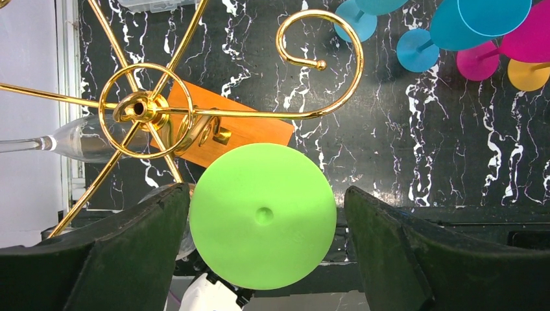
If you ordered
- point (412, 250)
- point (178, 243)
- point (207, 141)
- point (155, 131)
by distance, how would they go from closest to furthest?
point (412, 250), point (178, 243), point (155, 131), point (207, 141)

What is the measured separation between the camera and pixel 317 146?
19.18 inches

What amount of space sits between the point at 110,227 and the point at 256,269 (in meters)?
0.078

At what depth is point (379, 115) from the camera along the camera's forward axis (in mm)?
486

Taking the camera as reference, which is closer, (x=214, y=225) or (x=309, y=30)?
(x=214, y=225)

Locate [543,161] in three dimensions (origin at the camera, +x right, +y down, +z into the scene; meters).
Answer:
(0.489, 0.006, 0.496)

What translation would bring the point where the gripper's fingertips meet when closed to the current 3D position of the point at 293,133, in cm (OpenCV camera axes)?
(4.3, -6.1, 33.6)

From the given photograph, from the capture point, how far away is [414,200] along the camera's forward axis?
1.626 ft

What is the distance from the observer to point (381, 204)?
11.2 cm

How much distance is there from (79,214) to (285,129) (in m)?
0.395

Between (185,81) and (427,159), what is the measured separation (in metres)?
0.436

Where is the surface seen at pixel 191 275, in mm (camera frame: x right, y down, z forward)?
(-139, 206, 492)

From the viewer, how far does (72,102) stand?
167 millimetres

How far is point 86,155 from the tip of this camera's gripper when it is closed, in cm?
21.5

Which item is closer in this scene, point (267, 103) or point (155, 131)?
point (155, 131)

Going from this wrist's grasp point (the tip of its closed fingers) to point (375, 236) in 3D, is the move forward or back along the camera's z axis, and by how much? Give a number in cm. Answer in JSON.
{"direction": "back", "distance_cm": 4.4}

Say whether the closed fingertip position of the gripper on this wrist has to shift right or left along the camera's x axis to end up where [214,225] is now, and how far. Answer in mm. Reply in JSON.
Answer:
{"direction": "left", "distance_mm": 26}

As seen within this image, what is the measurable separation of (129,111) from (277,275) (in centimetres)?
11.9

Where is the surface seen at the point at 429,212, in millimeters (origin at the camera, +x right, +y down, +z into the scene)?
(287, 98, 500)

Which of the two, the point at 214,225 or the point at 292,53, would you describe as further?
the point at 292,53

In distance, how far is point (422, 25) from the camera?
0.479 meters

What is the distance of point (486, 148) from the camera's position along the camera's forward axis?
49.3 cm

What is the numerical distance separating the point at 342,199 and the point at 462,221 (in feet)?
0.739

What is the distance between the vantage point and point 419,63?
47.8cm

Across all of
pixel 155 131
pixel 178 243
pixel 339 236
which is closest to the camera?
pixel 178 243

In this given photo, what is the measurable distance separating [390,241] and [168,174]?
0.447 metres

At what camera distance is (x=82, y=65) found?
18.58 inches
